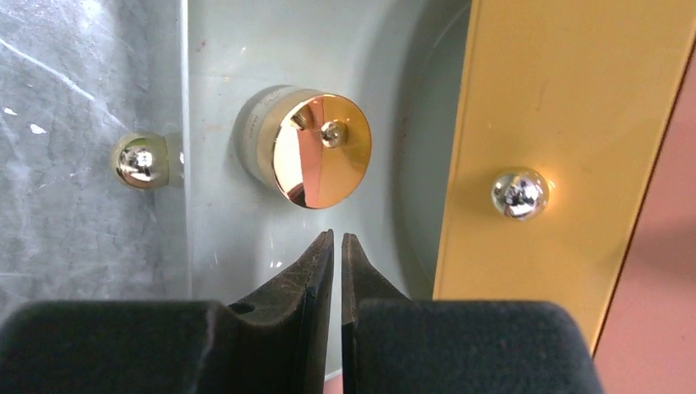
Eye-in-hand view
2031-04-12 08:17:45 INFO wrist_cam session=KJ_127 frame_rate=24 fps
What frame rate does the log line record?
The log line records a frame rate of 24 fps.
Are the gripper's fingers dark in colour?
Yes, the gripper's fingers are black or very dark grey.
i need the depth for the gold-capped jar located at (315, 151)
6.8 inches
I want to know how far the point at (489, 218) is from the camera.
6.7 inches
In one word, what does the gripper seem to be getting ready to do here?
Grasping
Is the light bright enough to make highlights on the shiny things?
Yes, the scene is well lit, with bright highlights on the shiny surfaces.
What's the straight distance from the point at (23, 91) over to the gold-capped jar located at (315, 151)?
4.7 inches
